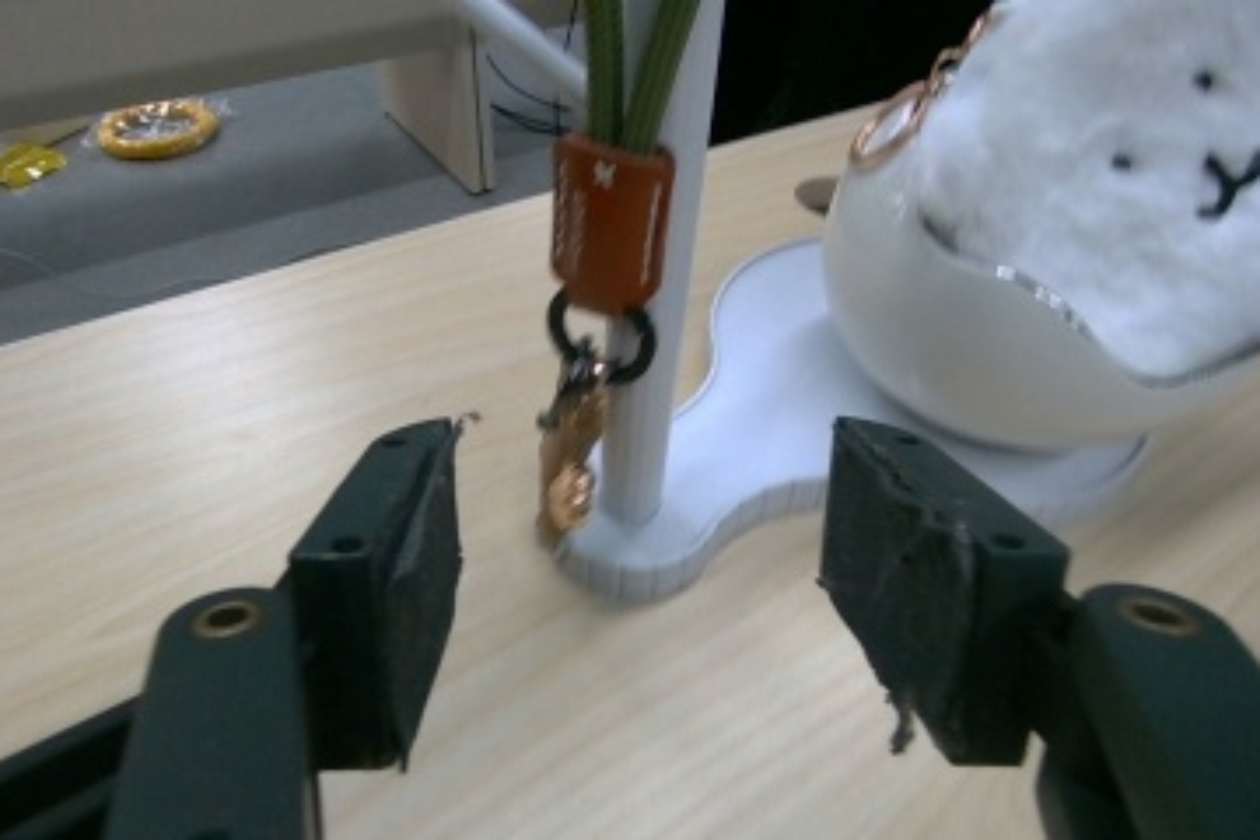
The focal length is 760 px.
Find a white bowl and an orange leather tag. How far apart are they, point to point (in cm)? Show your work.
White bowl: pixel (964, 337), depth ≈ 21.7 cm
Orange leather tag: pixel (614, 183), depth ≈ 14.9 cm
Difference across the image ≈ 10.6 cm
Depth difference = 21.7 - 14.9 = 6.8 cm
Distance = sqrt(difference across the image^2 + depth difference^2) = sqrt(10.6^2 + 6.8^2) = 12.6 cm
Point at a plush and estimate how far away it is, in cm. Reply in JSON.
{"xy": [1111, 155], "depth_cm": 20.7}
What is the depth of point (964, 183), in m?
0.200
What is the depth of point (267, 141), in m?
1.899
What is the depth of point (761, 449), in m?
0.258
